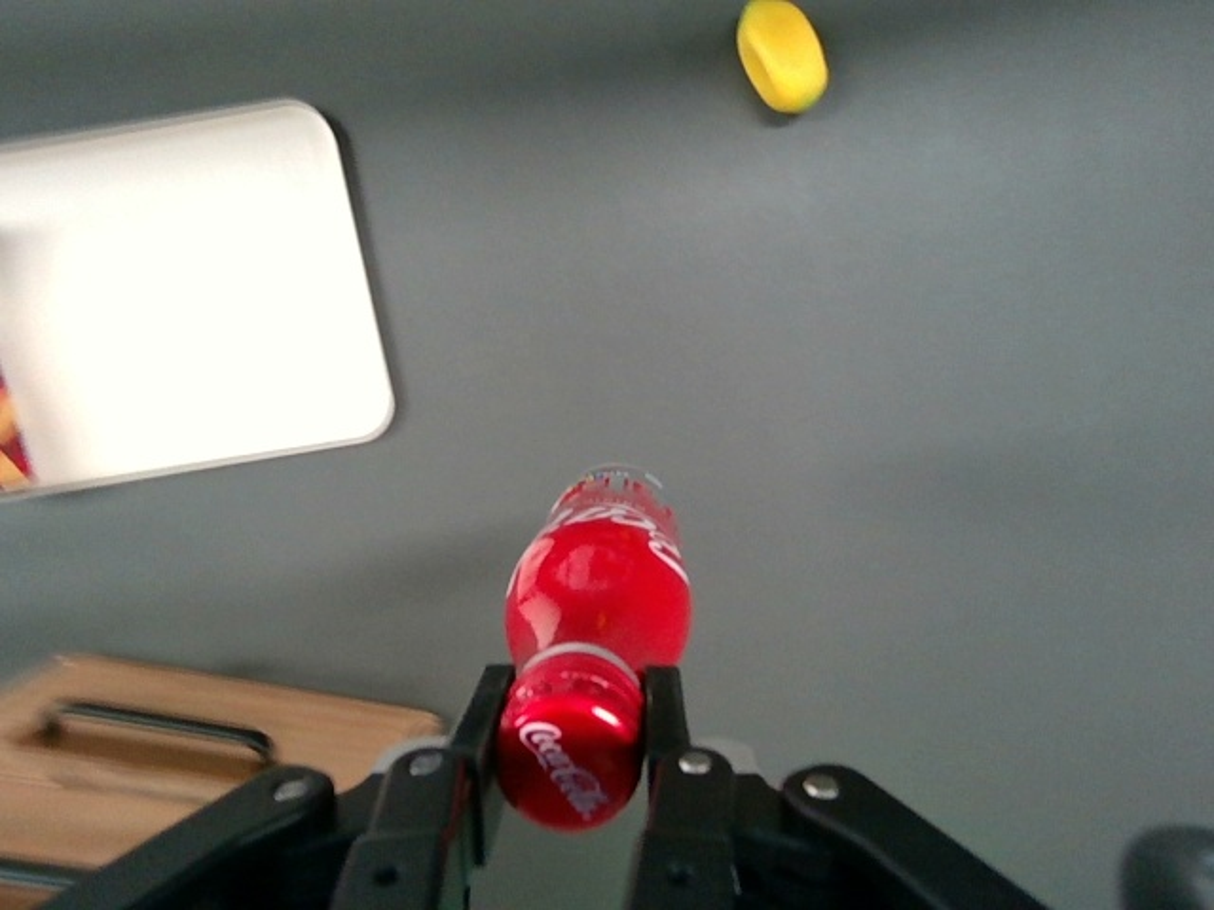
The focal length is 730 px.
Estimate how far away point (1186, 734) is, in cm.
67.1
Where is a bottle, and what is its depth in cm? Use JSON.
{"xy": [596, 596], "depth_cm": 16.9}
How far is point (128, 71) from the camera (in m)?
0.538
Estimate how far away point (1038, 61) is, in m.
0.544
